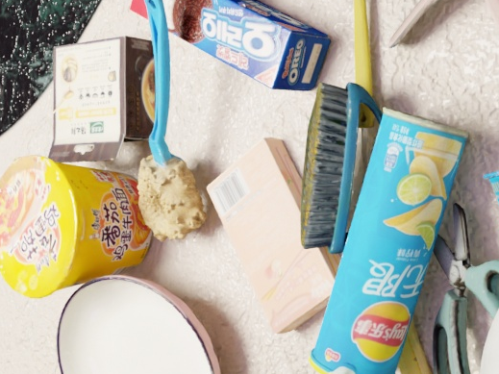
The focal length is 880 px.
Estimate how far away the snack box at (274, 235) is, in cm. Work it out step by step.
Edges: (241, 157), (315, 316)
Actual size across the line of sight ~ 15.7 cm
Size in the image = sqrt((315 - 241)**2 + (316 - 157)**2) = 175 px
Depth = focal length * actual size / size in the image = 880 * 15.7 / 175 = 78.9 cm
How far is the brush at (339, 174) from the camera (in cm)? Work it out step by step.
Edges: (354, 83), (317, 247)
Actual size across the line of sight ~ 13.8 cm
Size in the image = sqrt((354 - 317)**2 + (247 - 83)**2) = 168 px
Depth = focal length * actual size / size in the image = 880 * 13.8 / 168 = 72.3 cm
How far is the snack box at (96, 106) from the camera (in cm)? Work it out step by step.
Edges: (104, 39), (103, 161)
Actual size across the line of sight ~ 12.7 cm
Size in the image = sqrt((104 - 103)**2 + (161 - 39)**2) = 122 px
Depth = focal length * actual size / size in the image = 880 * 12.7 / 122 = 91.6 cm
